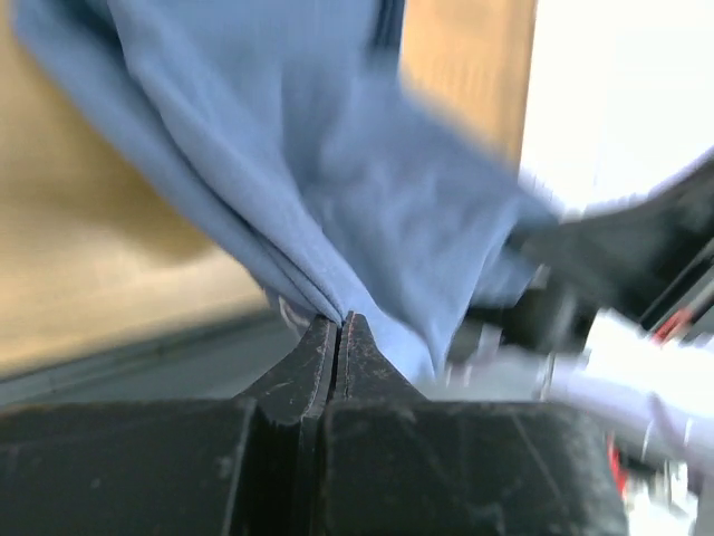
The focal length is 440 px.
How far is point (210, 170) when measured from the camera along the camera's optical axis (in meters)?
0.186

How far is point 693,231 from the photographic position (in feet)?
0.689

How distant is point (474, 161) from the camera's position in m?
0.277

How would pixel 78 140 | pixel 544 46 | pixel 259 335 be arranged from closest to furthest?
1. pixel 78 140
2. pixel 259 335
3. pixel 544 46

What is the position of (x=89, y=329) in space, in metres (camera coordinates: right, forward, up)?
(-0.165, 0.264, -0.034)

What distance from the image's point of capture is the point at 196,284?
0.306 meters

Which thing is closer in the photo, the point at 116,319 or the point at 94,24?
the point at 94,24

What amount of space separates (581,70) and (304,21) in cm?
51.9

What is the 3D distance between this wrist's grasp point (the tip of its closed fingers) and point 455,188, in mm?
149

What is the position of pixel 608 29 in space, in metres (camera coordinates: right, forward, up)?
(0.356, 0.618, 0.350)

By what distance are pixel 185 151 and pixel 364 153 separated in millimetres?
128

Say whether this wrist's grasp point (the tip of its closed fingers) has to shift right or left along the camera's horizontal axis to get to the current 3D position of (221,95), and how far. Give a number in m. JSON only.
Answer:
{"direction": "left", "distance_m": 0.072}

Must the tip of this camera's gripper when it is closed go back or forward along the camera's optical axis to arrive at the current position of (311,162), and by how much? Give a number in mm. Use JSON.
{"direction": "forward", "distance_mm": 133}

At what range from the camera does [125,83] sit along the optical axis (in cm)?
20.7

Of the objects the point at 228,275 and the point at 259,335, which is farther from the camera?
the point at 259,335

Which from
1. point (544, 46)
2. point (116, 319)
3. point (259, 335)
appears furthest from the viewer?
point (544, 46)

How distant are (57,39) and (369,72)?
7.99 inches

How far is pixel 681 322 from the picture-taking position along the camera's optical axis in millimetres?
213

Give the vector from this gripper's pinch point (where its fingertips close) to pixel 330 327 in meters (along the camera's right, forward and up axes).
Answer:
(-0.003, -0.024, 0.001)

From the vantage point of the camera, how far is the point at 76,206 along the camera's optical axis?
0.805 ft

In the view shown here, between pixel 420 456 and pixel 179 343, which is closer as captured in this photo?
pixel 420 456

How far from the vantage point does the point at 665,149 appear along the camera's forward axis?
622 millimetres

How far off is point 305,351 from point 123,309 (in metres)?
0.219

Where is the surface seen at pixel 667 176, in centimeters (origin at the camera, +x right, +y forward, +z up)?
(44.4, 62.2, 14.0)

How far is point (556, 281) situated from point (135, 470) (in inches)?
10.03

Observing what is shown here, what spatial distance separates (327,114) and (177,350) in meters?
0.194

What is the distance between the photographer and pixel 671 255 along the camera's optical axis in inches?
8.60
